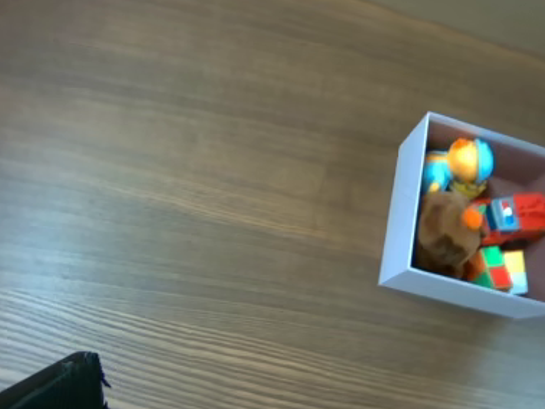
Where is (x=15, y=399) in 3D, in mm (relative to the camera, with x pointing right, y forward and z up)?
(-39, 76, -30)

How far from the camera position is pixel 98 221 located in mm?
532

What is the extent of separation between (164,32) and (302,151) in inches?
9.36

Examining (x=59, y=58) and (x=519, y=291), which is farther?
(x=59, y=58)

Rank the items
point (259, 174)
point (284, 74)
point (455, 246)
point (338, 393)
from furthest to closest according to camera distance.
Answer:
point (284, 74) > point (259, 174) > point (338, 393) > point (455, 246)

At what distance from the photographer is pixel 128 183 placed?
1.803 feet

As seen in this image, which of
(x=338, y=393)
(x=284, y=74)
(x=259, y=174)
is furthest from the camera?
(x=284, y=74)

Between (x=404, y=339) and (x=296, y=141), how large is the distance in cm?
27.1

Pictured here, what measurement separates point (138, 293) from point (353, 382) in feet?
0.814

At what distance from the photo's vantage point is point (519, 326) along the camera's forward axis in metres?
0.538

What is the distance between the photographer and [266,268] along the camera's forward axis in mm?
532

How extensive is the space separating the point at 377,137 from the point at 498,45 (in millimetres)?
275

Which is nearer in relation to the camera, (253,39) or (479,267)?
(479,267)

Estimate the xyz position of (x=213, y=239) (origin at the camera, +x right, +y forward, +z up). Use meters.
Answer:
(-0.064, 0.537, -0.040)

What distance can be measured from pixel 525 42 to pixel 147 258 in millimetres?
622

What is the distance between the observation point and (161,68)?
60.5cm

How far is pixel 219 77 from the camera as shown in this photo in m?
0.609

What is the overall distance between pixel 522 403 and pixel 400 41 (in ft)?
1.663

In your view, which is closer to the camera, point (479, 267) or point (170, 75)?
point (479, 267)

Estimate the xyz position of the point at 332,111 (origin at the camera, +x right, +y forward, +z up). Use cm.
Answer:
(8.1, 61.1, 12.2)

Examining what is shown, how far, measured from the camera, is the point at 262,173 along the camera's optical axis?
57.1cm

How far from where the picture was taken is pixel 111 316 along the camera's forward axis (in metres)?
0.500

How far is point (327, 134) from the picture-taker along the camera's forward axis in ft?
1.965
